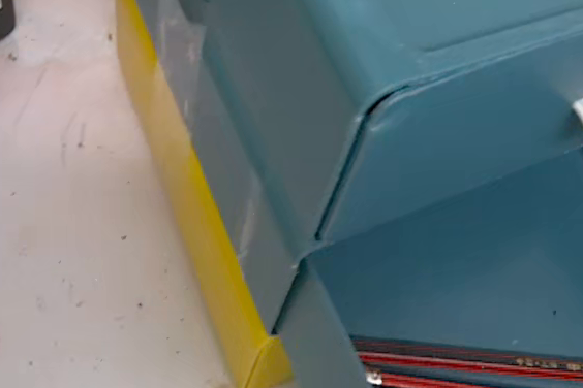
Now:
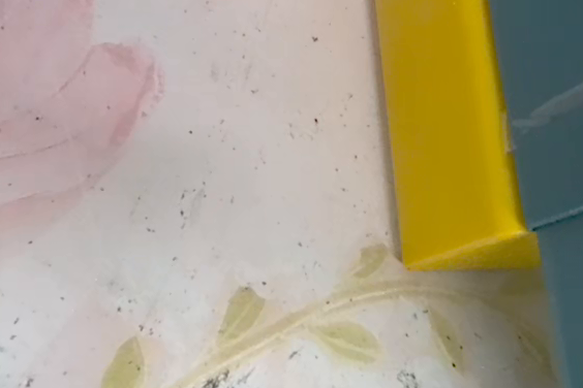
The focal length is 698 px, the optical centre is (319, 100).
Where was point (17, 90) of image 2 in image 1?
out of view
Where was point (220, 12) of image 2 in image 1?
[35, 253]
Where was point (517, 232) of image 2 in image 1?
[267, 340]
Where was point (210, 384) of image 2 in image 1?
out of view
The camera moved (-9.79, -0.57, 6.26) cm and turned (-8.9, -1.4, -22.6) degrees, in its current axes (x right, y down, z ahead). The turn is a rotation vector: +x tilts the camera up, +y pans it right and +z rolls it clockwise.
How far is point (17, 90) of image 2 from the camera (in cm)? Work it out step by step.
Same point in image 1: out of view, so can't triangulate
Depth: about 24.8 cm
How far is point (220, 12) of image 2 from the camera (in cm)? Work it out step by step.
Same point in image 1: (35, 253)
Lens distortion: small, but non-square pixels can throw off triangulation
Depth: about 29.1 cm
